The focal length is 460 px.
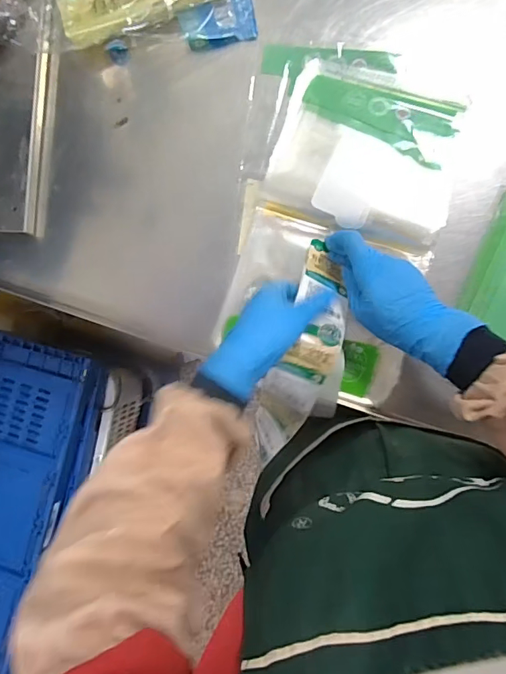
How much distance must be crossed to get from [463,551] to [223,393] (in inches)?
8.45

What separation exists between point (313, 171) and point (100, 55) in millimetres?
323

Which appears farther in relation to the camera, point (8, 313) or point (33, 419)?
point (8, 313)

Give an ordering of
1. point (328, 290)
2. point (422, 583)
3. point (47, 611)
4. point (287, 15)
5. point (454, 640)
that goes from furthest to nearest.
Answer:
point (287, 15) → point (328, 290) → point (47, 611) → point (422, 583) → point (454, 640)

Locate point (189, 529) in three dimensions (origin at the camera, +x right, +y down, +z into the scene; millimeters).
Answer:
(-50, 151, 372)

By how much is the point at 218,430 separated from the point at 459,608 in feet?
0.673

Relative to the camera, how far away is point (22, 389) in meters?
0.821

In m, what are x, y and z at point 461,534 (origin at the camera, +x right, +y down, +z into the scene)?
(0.125, 0.118, 0.281)

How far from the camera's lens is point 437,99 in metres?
0.520

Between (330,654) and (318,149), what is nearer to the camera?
(330,654)

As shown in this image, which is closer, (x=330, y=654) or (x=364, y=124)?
(x=330, y=654)

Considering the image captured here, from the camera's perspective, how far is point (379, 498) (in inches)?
12.72

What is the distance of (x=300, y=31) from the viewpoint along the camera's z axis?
1.781 feet

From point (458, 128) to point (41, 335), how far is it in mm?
1151

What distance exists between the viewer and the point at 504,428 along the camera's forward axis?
0.371 meters

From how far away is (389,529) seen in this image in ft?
0.973

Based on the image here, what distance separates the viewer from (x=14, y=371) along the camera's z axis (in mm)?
816

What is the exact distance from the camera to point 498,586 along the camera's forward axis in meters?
0.253

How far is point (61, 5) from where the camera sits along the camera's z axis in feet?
1.793

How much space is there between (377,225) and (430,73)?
203 mm

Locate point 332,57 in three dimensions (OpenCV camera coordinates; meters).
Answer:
(0.097, -0.339, 0.534)

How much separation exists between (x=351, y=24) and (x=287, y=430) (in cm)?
50.6

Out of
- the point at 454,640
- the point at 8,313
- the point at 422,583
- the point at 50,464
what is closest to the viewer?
the point at 454,640
